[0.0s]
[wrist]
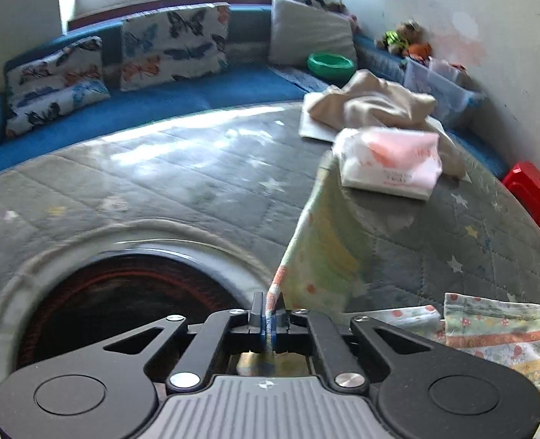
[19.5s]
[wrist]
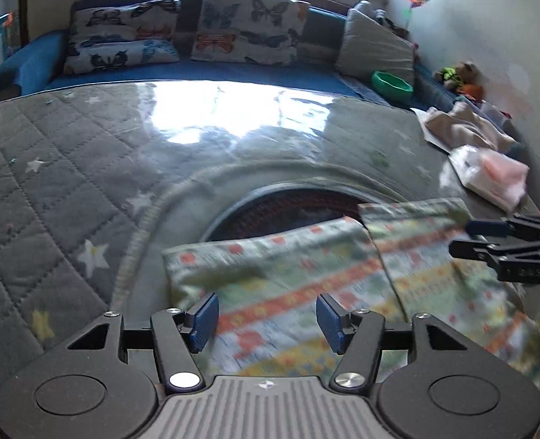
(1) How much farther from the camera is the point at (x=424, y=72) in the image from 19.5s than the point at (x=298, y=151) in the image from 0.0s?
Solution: 127.8 cm
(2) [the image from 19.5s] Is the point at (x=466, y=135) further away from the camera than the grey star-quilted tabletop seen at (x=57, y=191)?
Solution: yes
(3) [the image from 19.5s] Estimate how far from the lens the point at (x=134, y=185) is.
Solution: about 21.0 cm
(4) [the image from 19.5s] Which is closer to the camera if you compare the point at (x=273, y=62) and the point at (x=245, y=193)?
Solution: the point at (x=245, y=193)
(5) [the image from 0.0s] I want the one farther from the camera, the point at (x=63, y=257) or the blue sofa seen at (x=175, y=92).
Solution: the blue sofa seen at (x=175, y=92)
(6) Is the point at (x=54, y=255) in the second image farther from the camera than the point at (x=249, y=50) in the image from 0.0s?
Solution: no
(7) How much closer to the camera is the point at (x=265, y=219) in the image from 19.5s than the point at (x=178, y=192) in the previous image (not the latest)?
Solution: 7.0 cm
